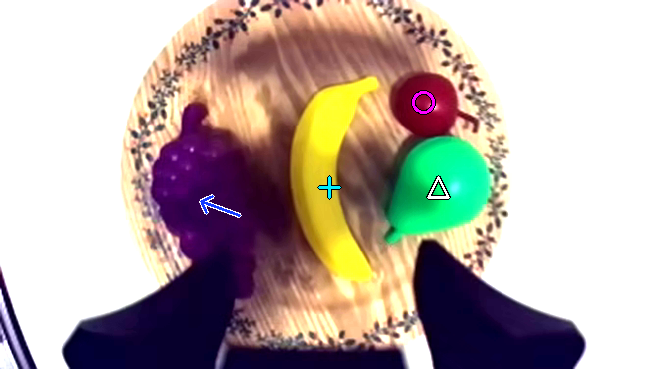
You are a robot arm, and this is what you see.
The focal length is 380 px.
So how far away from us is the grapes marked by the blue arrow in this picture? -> roughly 219 millimeters
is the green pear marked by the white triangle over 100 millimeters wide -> no
